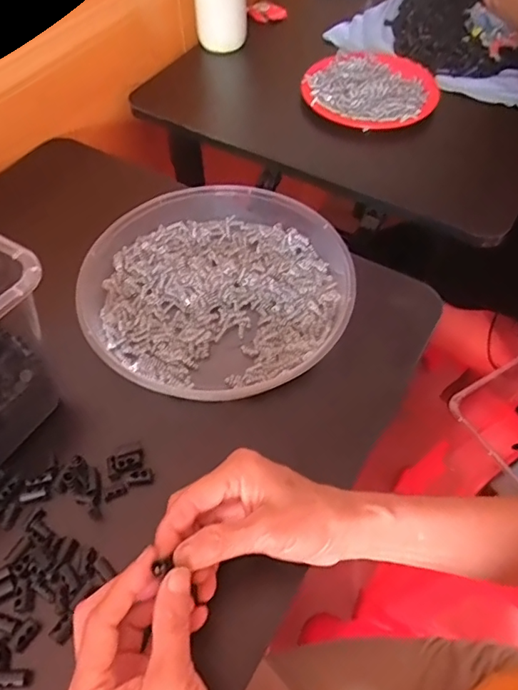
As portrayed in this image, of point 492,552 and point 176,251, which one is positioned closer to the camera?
point 492,552

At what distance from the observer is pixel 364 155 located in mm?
667

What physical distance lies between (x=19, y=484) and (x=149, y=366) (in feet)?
0.424

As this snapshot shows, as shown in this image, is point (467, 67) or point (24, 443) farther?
point (467, 67)

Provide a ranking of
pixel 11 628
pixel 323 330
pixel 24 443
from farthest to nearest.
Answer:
pixel 323 330 > pixel 24 443 > pixel 11 628

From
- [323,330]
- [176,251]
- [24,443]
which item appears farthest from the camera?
[176,251]

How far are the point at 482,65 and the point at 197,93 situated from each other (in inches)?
15.54

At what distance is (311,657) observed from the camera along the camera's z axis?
1.568ft

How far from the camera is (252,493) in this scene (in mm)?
307

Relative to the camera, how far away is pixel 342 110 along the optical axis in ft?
2.076

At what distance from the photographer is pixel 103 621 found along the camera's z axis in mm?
265

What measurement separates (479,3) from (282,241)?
0.567 meters

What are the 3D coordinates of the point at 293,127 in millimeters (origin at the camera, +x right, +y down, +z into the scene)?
(51, -320, 768)

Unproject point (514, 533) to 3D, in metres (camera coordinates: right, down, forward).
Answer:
(0.159, 0.118, 0.327)

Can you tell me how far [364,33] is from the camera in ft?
2.461

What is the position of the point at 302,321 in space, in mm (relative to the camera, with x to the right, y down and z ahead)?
(38, -21, 454)

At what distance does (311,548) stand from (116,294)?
0.947 ft

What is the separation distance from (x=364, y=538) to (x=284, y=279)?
25.0 cm

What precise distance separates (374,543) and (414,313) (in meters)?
0.237

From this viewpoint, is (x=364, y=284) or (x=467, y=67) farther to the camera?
(x=467, y=67)

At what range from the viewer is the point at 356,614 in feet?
2.990

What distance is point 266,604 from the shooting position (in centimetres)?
36.4

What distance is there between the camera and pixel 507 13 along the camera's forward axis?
667 mm
